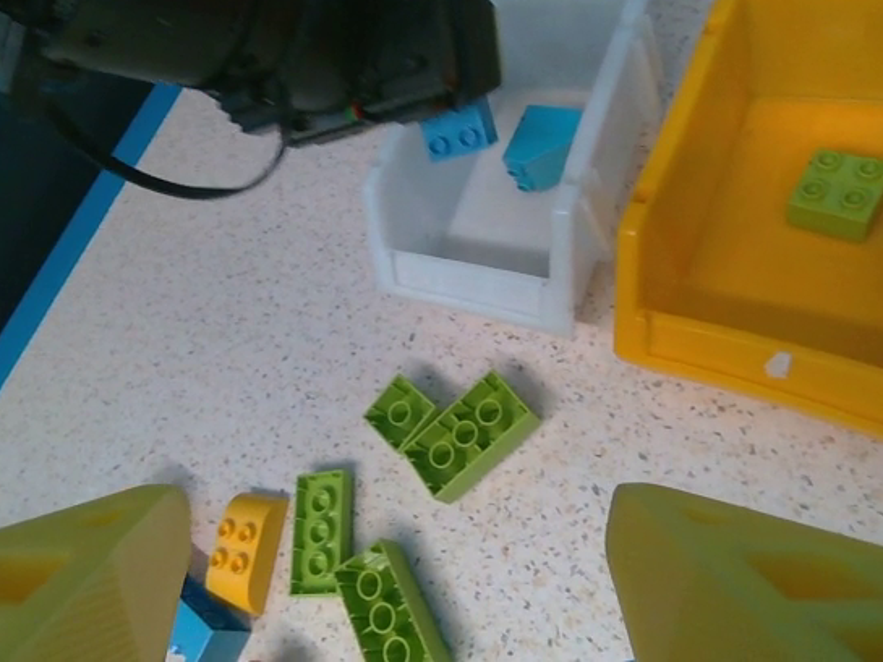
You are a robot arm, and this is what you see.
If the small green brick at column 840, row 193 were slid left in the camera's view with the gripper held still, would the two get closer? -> Yes
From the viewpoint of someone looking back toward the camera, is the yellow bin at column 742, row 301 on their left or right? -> Left
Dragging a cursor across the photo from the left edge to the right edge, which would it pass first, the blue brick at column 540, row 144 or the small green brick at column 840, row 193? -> The blue brick
